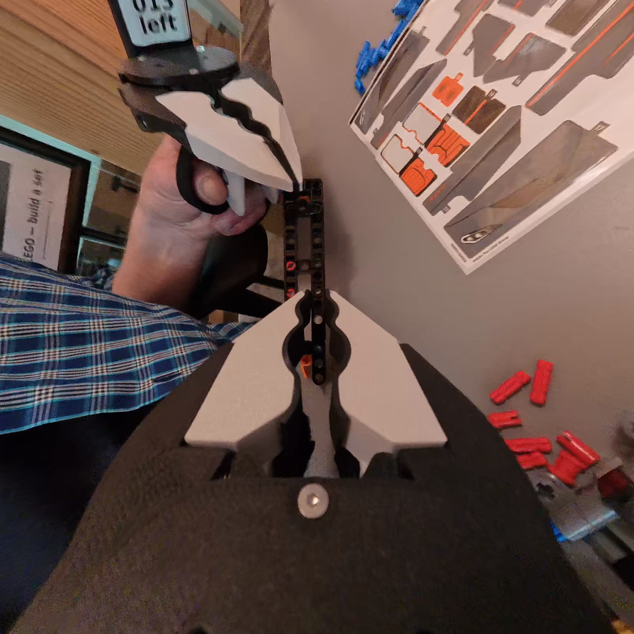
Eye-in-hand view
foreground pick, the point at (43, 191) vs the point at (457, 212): The point at (457, 212)
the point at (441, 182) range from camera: 141 mm
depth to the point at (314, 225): 159 mm
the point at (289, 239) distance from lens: 158 mm
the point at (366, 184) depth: 181 mm
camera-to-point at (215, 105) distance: 179 mm
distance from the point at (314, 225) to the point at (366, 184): 55 mm
